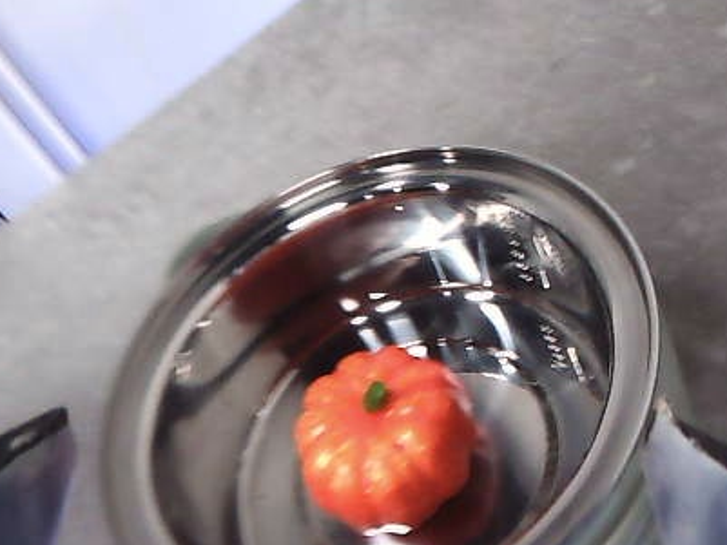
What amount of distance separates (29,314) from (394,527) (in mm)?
436

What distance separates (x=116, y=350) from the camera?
600mm

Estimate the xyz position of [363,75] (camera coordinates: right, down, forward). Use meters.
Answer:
(0.000, -0.173, 0.712)

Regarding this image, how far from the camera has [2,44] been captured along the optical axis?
128.4 cm

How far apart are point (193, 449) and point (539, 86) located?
38.4 cm

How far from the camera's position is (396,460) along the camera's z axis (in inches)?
13.26

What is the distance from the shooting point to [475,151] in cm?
37.9

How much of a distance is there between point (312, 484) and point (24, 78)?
1.181 meters

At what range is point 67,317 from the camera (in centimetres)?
64.7

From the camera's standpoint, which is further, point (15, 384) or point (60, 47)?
point (60, 47)

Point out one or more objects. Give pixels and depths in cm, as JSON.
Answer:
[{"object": "open steamer", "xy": [595, 250], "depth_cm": 33.5}]

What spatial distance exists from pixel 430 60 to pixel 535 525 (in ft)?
1.631

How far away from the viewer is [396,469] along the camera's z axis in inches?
13.23

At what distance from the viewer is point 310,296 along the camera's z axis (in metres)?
0.427

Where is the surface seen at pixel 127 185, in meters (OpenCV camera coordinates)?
(-0.214, -0.079, 0.742)

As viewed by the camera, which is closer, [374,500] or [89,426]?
[374,500]

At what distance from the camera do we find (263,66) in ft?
2.597

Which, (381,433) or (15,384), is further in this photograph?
(15,384)
